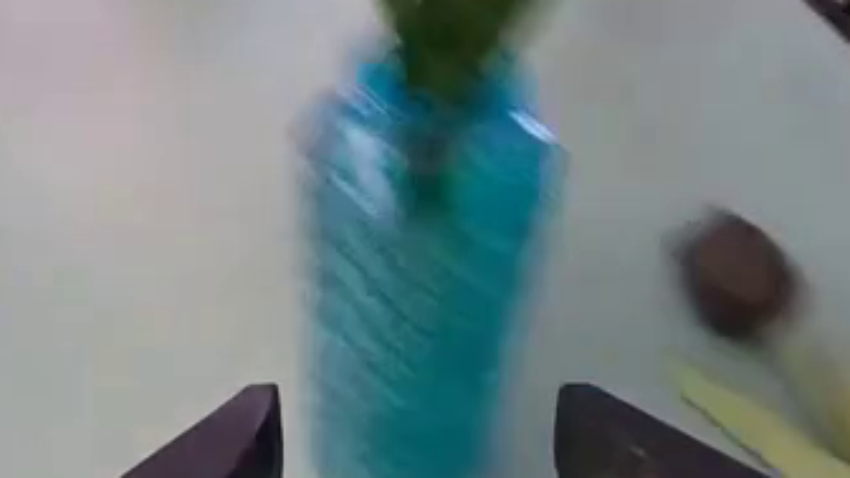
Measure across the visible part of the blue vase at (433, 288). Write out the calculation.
Real size ≈ 4.9 cm
Edge pixels: (310, 280), (522, 294)
Size in pixels = √((522 - 310)² + (294 - 280)²) = 212 px
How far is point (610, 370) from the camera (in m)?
0.278
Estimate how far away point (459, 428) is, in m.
0.212
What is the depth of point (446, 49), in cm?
13.9
